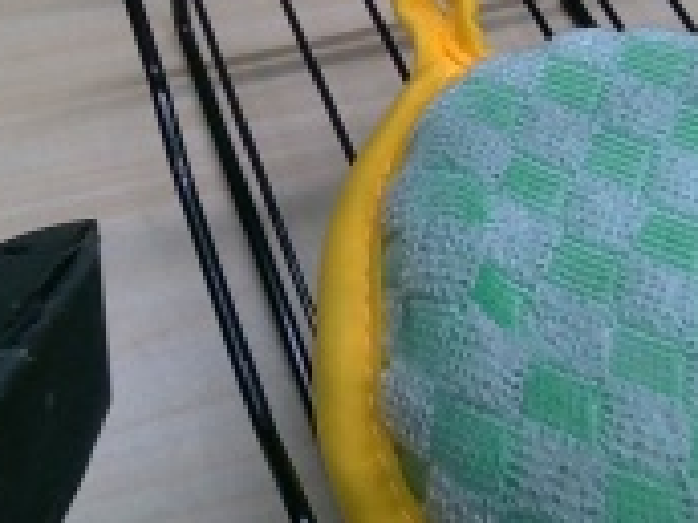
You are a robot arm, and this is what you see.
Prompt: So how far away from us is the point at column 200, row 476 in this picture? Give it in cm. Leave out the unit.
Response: 17.4

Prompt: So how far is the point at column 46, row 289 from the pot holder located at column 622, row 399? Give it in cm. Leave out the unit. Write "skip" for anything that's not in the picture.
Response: 7.8

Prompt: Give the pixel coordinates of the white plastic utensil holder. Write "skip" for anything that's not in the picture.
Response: skip

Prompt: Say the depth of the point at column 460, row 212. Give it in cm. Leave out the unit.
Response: 13.2

